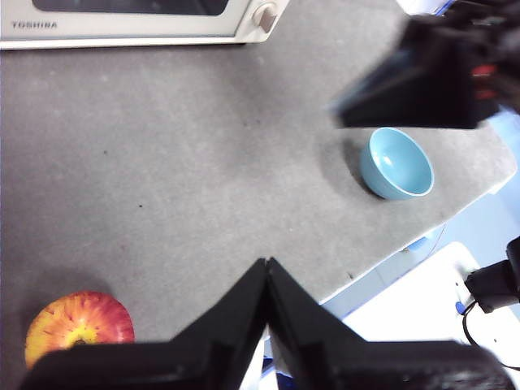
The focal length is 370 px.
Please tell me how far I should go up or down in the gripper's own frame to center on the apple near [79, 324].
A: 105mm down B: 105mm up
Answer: A
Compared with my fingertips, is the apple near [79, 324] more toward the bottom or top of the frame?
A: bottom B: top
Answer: A
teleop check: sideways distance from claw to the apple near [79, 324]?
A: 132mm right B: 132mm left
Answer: B
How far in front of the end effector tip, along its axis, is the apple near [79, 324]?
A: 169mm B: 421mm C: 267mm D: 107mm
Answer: D
